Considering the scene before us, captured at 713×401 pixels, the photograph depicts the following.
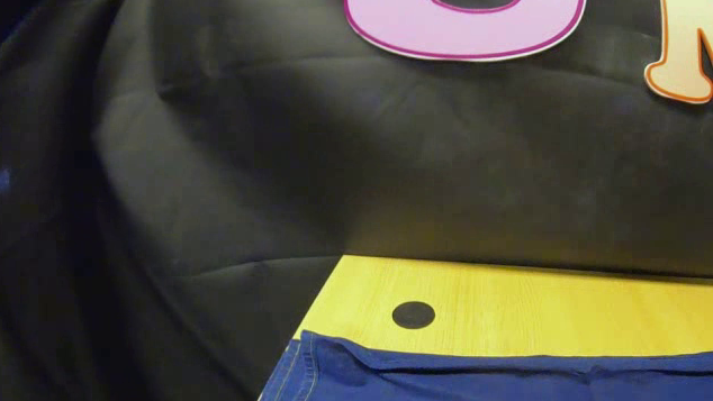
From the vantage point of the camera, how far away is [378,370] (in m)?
0.199

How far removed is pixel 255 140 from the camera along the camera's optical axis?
1.064 ft

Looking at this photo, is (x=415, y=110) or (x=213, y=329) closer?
(x=415, y=110)

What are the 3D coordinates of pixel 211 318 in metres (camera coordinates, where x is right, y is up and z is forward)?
(-0.202, -0.163, 0.434)

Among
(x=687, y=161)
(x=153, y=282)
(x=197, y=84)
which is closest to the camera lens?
(x=687, y=161)

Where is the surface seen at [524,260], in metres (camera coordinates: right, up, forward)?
(0.152, -0.059, 0.297)

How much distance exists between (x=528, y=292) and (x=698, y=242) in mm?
176

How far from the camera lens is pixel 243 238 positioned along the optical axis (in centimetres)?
38.4

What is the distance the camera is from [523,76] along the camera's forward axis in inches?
8.47

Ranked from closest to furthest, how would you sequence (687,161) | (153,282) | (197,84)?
(687,161), (197,84), (153,282)

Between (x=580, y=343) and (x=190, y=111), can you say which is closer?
(x=580, y=343)

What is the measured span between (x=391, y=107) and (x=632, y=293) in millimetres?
277

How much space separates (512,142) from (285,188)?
20.7 centimetres

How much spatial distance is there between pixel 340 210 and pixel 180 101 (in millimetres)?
217

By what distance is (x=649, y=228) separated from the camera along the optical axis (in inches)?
8.96

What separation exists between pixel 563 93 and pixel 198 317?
0.492 metres

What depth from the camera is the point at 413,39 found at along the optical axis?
0.229 meters

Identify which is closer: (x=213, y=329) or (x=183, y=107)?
(x=183, y=107)

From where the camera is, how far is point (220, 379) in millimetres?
449

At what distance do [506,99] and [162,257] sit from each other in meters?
0.429

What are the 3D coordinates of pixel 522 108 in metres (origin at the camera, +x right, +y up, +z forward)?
(0.110, 0.079, 0.227)

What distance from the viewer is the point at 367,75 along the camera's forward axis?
25.7 cm

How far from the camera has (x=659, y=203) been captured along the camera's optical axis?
21.4cm
